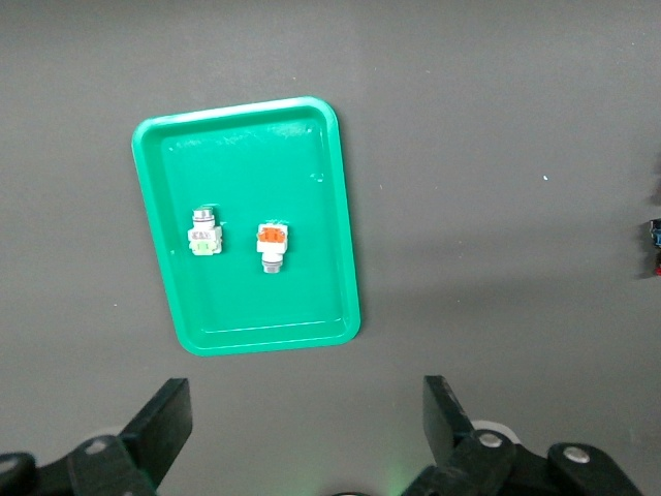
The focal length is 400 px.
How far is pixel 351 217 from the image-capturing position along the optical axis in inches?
21.60

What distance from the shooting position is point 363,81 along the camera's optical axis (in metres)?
0.503

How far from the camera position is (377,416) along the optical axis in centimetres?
62.6

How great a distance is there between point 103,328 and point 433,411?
0.617 meters

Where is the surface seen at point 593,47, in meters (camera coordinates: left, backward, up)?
(-0.314, -0.480, 0.249)

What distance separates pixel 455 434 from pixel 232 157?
489 mm

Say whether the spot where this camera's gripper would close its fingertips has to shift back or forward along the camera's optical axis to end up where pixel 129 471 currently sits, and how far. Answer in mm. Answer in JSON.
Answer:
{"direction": "back", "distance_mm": 75}

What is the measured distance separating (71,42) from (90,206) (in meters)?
0.210

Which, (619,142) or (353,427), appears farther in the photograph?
(353,427)

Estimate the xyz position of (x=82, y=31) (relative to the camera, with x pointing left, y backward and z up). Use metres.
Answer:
(0.320, -0.505, 0.281)

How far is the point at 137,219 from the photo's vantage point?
56.5cm

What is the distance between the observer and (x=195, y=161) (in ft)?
1.771

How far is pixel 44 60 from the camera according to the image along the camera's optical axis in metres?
0.516

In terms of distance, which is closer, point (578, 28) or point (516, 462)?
point (516, 462)

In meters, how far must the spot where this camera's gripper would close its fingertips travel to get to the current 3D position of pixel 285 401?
0.499

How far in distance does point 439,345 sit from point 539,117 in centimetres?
33.7

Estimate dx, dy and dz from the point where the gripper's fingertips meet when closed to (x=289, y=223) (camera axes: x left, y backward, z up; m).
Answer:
(0.051, -0.392, 0.102)

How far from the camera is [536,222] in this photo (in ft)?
1.762

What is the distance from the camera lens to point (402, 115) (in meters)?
0.511

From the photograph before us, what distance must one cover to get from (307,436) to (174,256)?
13.86 inches

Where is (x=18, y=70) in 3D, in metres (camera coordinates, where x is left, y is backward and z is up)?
(0.413, -0.521, 0.238)

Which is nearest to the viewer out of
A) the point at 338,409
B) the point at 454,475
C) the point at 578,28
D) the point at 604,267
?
the point at 454,475

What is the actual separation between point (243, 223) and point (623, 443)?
0.670 meters

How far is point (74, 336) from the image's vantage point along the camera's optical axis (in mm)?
617

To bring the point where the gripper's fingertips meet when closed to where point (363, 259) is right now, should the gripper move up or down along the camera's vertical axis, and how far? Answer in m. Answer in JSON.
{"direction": "up", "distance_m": 0.052}

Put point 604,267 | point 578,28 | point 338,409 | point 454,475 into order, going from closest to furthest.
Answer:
point 454,475, point 578,28, point 604,267, point 338,409
